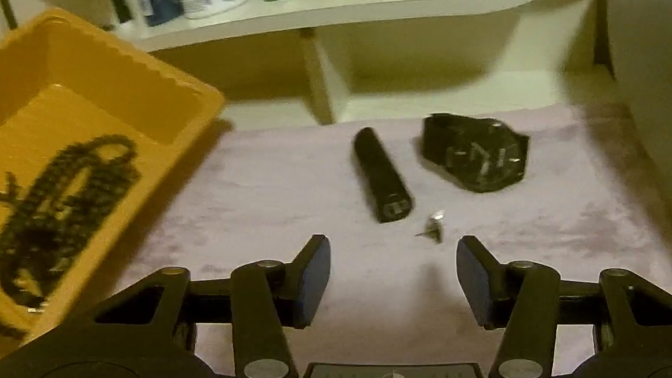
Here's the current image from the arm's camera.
Q: After a horizontal flip of this frame, like a selfie preview, where would the black watch appear: right or left?
A: Left
Q: Which side edge of the image does the beads at pixel 58,199 manage to be nearer to than the dark cylindrical tube, right or left?
A: Left
Q: To spot the black watch near the beginning of an edge-to-edge sweep of the photo, should the sweep begin at the left or right edge?
A: Right
Q: With pixel x increasing to the right, is the image centre's x minus the beads at pixel 58,199's x-coordinate positive or negative?
A: Positive
